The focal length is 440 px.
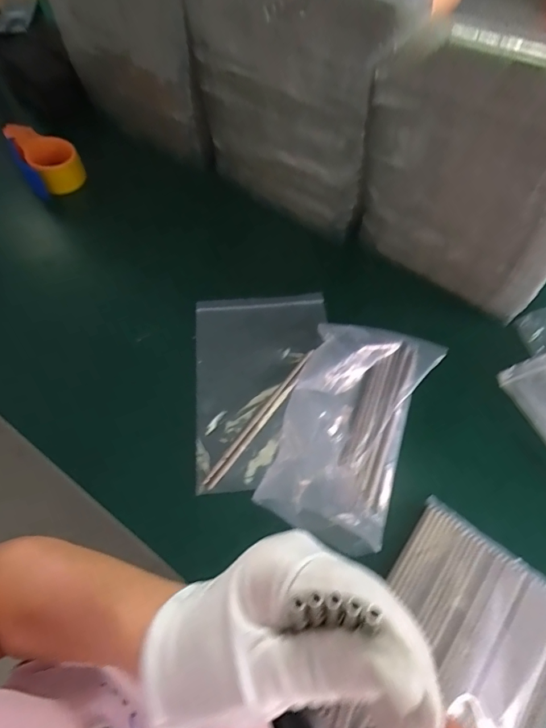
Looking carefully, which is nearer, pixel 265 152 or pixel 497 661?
pixel 497 661

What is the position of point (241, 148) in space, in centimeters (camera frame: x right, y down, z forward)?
(-4.8, -33.8, 69.5)

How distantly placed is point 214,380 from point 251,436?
0.101 metres

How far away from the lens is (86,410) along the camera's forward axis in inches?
47.95

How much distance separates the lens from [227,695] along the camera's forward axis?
148mm

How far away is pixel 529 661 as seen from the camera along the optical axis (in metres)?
0.449

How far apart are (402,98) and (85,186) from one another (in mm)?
542

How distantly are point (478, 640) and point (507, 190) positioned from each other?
0.503 m

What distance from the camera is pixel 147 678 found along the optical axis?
0.172 meters

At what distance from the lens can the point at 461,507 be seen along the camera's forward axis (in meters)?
0.692

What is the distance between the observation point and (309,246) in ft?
2.708

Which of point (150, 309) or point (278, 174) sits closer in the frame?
point (278, 174)

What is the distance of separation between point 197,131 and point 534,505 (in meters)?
0.792

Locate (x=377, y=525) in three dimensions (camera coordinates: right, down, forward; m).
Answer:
(0.127, 0.196, 0.516)

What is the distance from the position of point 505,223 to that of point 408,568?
1.417 ft

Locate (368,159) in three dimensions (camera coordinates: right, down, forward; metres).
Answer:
(0.129, -0.275, 0.586)

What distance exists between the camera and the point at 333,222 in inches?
28.82

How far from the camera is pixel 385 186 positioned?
1.974 ft

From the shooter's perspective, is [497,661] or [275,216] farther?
[275,216]

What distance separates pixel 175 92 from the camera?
2.185 ft

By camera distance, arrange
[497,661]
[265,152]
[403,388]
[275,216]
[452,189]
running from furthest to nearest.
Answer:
[275,216] > [265,152] > [403,388] > [452,189] > [497,661]

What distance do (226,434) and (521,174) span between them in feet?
1.529

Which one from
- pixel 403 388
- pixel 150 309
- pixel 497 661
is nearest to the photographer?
pixel 497 661
